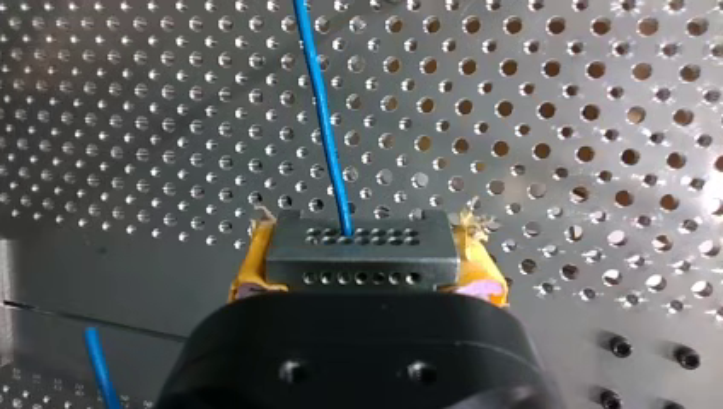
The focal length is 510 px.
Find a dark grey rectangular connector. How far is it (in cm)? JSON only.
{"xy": [398, 254], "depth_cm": 11.3}
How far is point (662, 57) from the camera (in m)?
0.236
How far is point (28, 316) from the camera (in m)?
0.378
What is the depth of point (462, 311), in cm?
8.4
